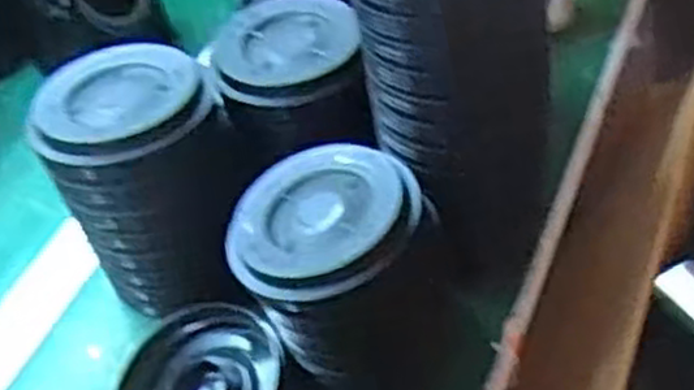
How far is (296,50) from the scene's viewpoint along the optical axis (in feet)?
2.306

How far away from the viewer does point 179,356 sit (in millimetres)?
658

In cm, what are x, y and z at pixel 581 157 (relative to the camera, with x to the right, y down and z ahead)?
(20.2, -3.2, 78.8)

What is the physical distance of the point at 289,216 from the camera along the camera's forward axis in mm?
592

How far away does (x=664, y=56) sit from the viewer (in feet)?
4.887

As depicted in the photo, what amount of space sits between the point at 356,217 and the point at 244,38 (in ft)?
0.668

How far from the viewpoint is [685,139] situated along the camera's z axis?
839 millimetres

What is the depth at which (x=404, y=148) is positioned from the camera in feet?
2.074

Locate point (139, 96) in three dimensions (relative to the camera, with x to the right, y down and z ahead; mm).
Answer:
(-136, -65, 651)

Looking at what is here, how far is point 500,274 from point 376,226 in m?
0.155

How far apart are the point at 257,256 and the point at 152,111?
0.135 meters

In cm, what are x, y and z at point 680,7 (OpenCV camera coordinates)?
(53.3, -30.1, 145.6)

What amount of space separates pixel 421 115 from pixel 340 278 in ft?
0.422

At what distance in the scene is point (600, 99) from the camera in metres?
0.826

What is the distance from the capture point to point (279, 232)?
23.07 inches

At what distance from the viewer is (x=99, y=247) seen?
697 mm

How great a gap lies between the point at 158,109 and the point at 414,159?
0.569 ft
